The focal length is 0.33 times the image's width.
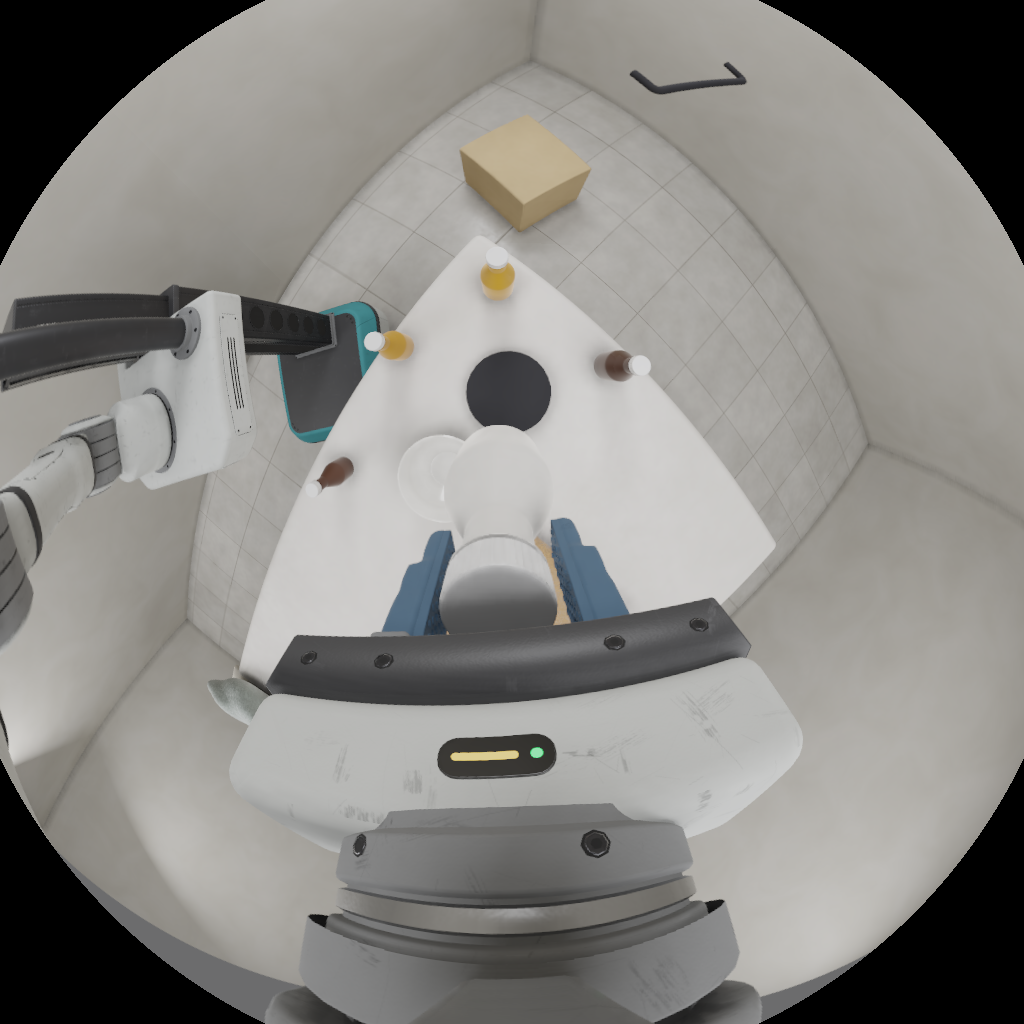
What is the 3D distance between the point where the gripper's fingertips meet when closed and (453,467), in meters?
0.048

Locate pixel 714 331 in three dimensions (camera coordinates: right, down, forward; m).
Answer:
(0.939, -0.837, 1.242)

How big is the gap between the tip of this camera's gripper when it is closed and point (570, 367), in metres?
0.602

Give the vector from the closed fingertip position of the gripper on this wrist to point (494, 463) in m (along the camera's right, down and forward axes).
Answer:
(-0.004, -0.037, -0.004)

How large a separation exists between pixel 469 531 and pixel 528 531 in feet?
0.070

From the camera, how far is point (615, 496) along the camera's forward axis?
777mm

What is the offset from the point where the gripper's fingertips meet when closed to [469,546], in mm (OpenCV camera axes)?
(-8, -4, -63)

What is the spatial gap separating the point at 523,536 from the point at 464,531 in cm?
3.4

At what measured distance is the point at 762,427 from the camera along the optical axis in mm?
1423

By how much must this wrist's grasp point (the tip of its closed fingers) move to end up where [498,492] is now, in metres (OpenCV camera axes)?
(-0.001, -0.023, -0.021)

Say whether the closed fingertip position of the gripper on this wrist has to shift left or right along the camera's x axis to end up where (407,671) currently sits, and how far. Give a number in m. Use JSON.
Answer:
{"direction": "left", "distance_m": 0.018}

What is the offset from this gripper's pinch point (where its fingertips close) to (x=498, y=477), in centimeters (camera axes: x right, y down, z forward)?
(-0.2, -3.0, -1.3)

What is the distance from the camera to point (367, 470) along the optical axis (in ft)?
2.402

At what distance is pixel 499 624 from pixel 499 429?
14.6 cm

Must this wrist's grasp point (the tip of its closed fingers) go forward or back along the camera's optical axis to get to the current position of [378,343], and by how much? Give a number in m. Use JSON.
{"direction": "forward", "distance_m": 0.313}

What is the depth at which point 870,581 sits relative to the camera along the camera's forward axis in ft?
3.668

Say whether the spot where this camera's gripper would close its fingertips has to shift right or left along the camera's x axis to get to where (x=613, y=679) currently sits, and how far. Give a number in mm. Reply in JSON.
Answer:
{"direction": "right", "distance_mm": 24}

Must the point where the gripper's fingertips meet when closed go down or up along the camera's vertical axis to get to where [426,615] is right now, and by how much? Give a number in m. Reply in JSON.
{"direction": "down", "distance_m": 0.018}

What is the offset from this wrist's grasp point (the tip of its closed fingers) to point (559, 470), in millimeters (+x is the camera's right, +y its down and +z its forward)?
(109, -106, 585)

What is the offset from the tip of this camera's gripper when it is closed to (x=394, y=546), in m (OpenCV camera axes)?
(-0.286, 0.071, 0.647)
